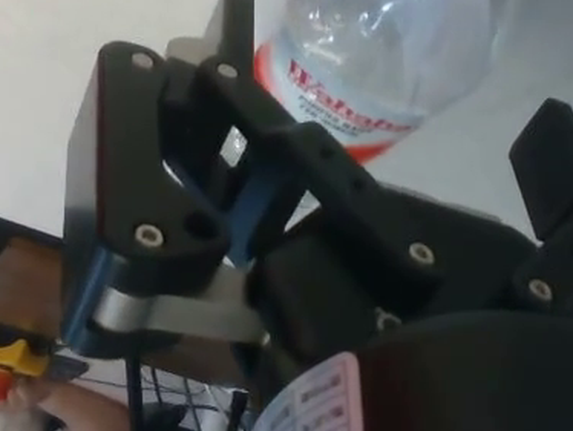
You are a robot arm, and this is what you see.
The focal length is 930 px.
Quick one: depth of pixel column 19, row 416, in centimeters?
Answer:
190.5 cm
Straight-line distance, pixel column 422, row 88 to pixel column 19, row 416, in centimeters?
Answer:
181.6 cm
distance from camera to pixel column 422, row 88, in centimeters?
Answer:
23.9 cm
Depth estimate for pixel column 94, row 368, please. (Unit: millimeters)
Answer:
1511 mm
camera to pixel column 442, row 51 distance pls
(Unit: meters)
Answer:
0.234 m
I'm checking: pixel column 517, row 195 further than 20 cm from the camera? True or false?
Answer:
true
